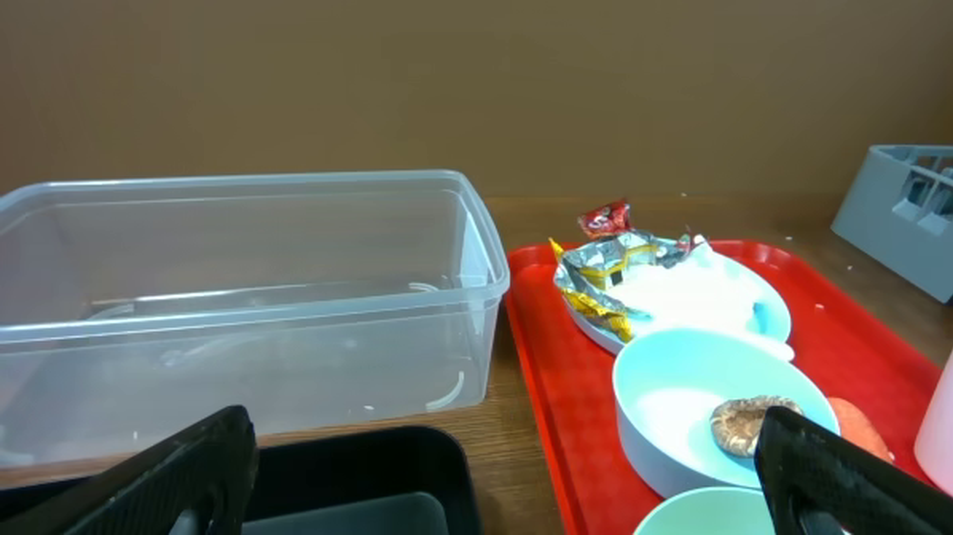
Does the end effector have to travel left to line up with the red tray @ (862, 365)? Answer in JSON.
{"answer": false}
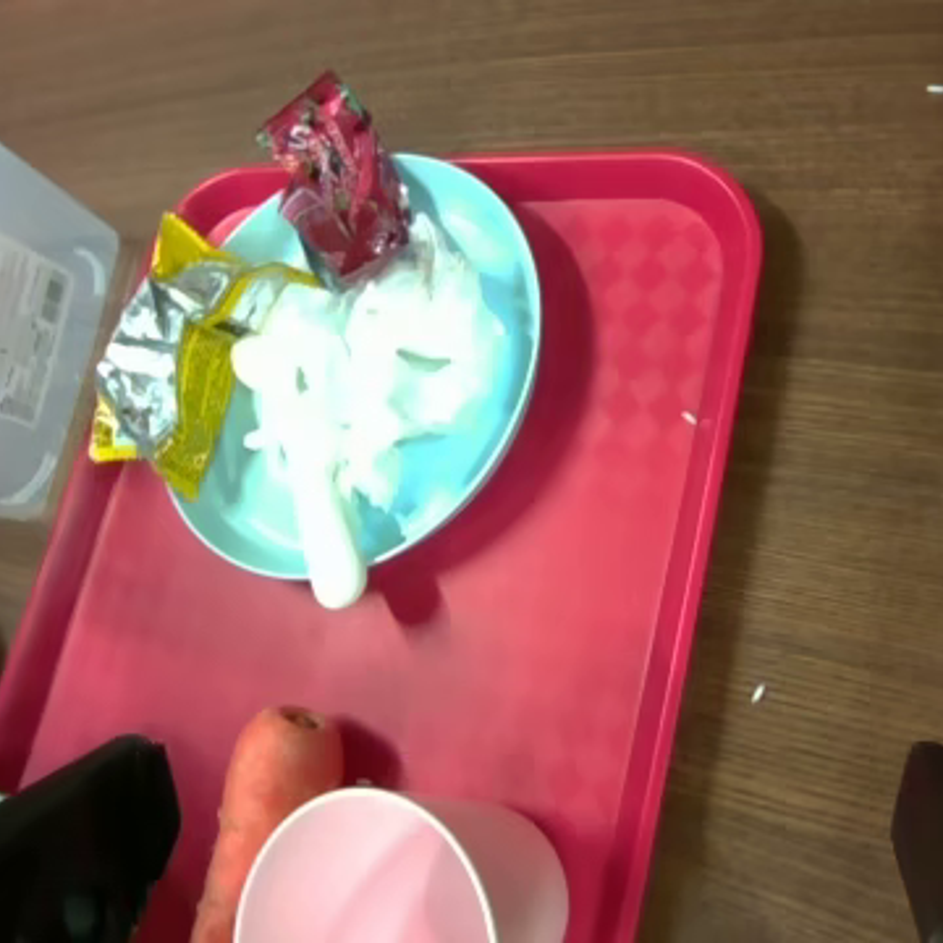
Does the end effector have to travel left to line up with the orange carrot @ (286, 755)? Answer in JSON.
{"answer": true}
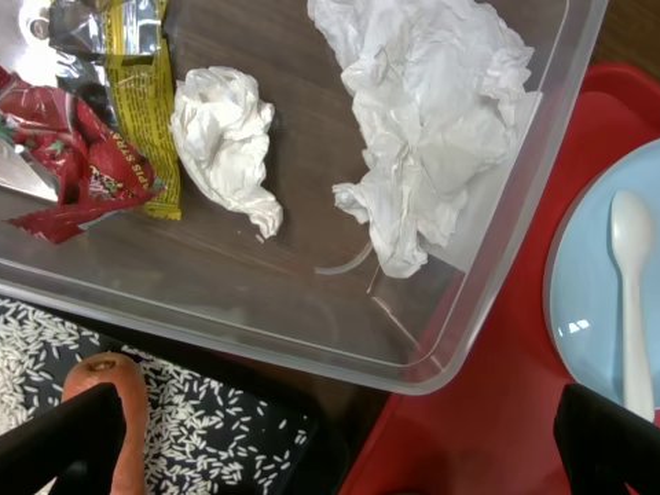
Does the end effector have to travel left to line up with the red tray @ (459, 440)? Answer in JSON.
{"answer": false}
